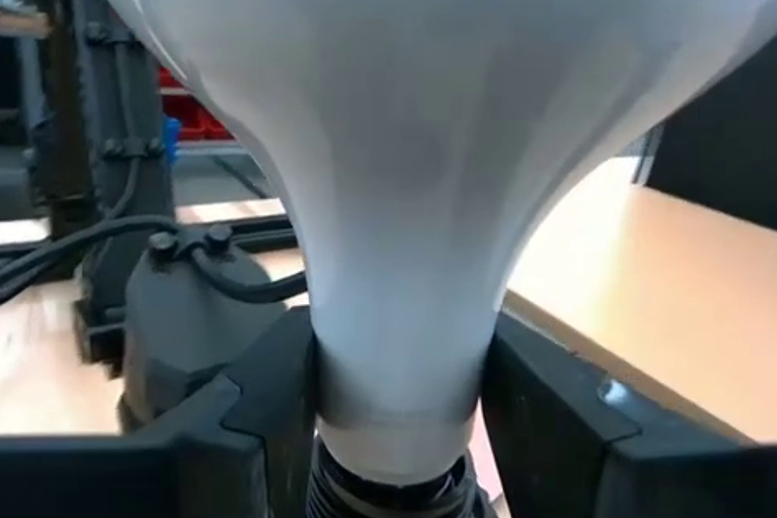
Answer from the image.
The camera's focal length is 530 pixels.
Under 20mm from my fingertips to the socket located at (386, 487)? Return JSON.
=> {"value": false}
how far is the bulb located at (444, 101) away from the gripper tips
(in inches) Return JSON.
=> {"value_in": 2.4}
